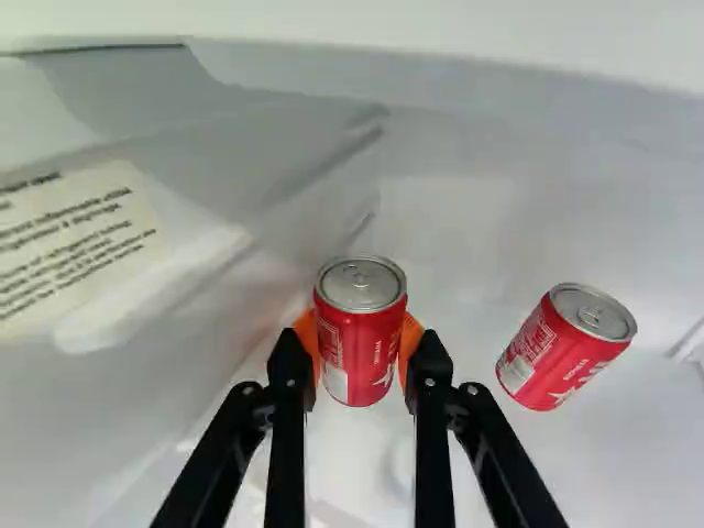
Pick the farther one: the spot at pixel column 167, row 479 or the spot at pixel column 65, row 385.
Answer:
The spot at pixel column 167, row 479
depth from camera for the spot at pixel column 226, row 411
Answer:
About 11.1 cm
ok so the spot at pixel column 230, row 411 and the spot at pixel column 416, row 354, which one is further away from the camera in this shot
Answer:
The spot at pixel column 416, row 354
